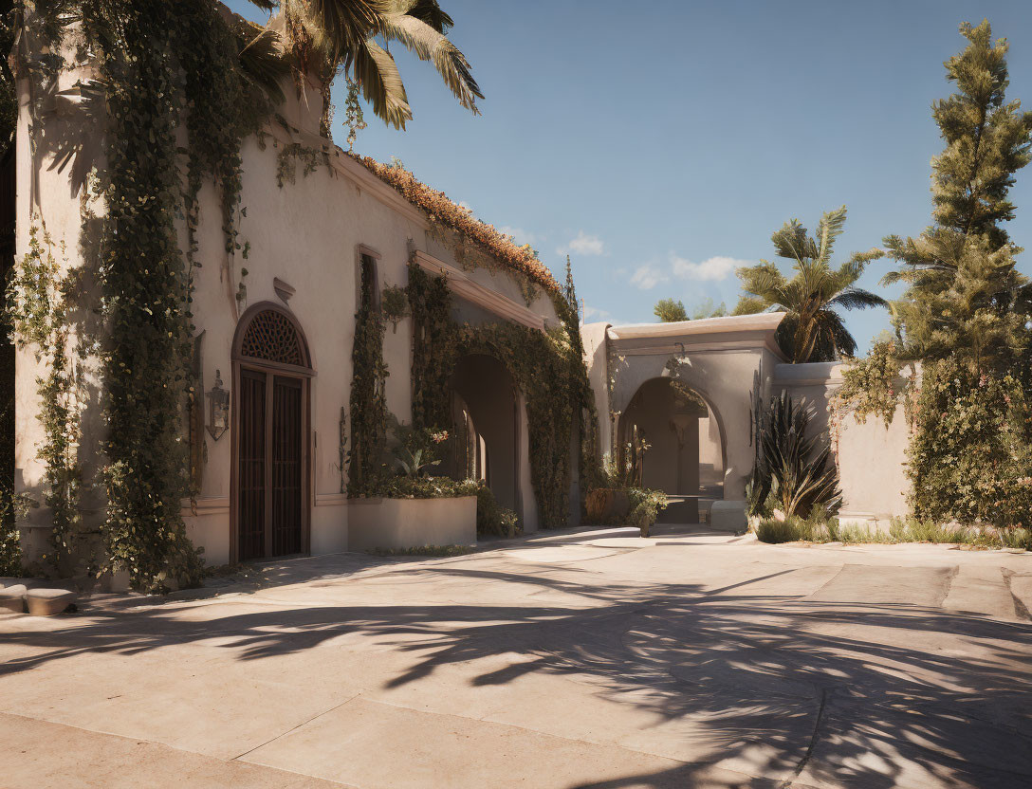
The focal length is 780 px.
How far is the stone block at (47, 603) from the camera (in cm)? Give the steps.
Edges: (26, 601), (74, 601)
Real span ≈ 32.5 cm
Span in the image = 74 - 26 = 48 px
Depth = focal length × real span / span in the image = 780 × 32.5 / 48 = 528.1 cm
